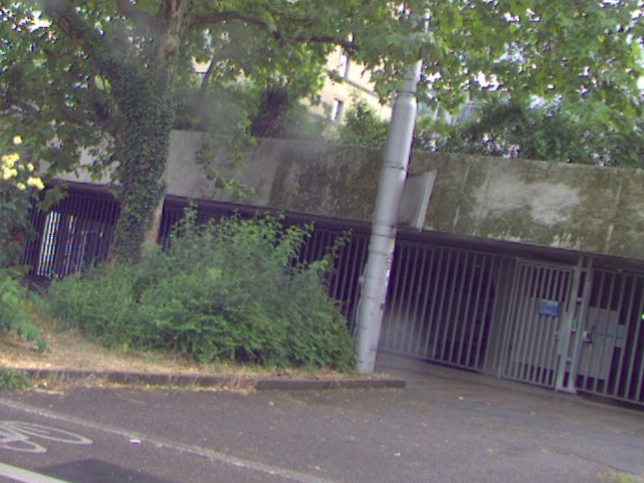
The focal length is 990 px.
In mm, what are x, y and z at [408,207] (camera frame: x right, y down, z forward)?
(1241, -504, 15556)

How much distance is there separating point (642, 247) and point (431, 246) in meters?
7.28

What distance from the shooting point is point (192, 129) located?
24.7 metres

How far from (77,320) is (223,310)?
2190 mm

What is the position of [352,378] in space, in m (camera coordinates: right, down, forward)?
(0.38, 1.87, 14.40)

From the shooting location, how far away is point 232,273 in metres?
14.7

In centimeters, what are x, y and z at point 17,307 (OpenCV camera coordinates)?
(-337, 72, 1060)

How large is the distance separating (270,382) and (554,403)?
6688 millimetres

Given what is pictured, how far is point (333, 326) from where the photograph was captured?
1471 centimetres

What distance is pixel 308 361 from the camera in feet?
47.1

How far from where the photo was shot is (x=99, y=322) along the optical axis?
508 inches

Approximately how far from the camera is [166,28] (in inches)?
634

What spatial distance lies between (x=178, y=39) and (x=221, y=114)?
4.98m

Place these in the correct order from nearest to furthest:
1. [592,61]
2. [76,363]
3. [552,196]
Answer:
[76,363], [592,61], [552,196]

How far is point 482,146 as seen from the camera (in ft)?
69.3

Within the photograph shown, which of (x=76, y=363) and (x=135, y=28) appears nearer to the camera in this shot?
(x=76, y=363)

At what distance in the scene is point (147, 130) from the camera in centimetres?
1582

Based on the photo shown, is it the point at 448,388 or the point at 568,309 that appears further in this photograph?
the point at 568,309

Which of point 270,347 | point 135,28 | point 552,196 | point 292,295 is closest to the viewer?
point 270,347

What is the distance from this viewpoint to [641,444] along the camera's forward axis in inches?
530

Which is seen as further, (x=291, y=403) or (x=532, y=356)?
(x=532, y=356)

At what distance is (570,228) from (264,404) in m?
9.48

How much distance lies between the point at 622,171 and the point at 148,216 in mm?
8637
